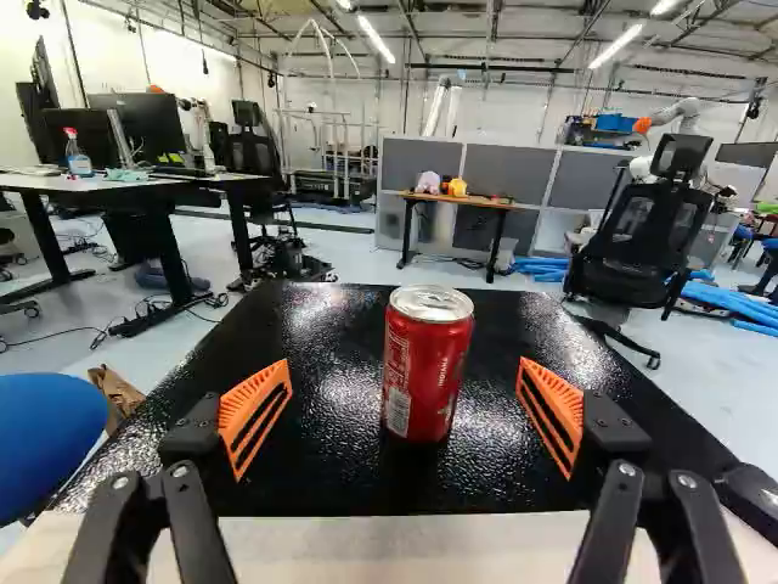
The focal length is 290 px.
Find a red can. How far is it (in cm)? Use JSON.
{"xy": [430, 321], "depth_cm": 17.8}
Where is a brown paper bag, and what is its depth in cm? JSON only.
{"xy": [123, 398], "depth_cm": 86.2}
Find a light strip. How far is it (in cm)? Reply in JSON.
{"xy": [362, 21], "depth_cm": 518.1}
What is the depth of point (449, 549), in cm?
15.9
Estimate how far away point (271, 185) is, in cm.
221.5
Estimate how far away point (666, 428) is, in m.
0.24
